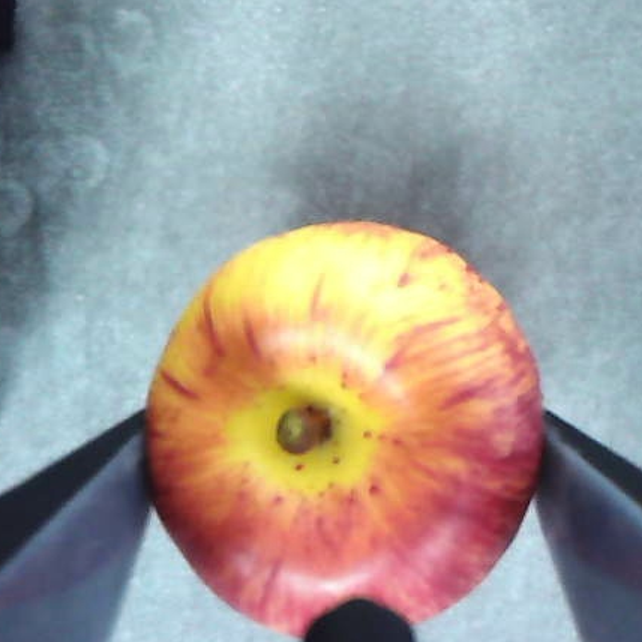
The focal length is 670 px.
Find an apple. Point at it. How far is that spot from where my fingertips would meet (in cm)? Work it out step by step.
Where the fingertips would meet: at (348, 425), depth ≈ 13.4 cm
Apple: at (345, 438), depth ≈ 10.4 cm
Forward = object depth − fingertip depth = 10.4 − 13.4 = -3.0 cm
Right of the fingertips ≈ 0.0 cm
Down from the fingertips ≈ -0.4 cm
Distance = √(forward² + right² + down²) = √((-3.0)² + 0.0² + (-0.4)²) = 3.0 cm
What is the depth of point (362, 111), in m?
0.166
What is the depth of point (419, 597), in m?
0.103
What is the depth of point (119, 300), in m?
0.177
